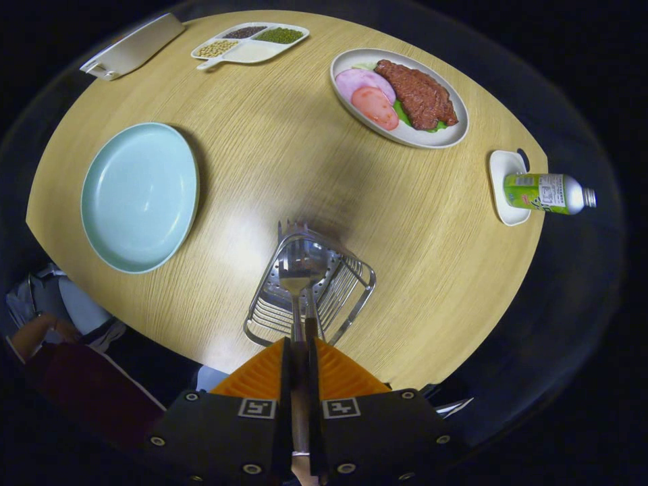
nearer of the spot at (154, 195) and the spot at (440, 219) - the spot at (154, 195)
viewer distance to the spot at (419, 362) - 301 mm
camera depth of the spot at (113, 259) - 196 mm
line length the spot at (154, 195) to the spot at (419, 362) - 483 mm
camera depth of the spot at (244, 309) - 248 mm
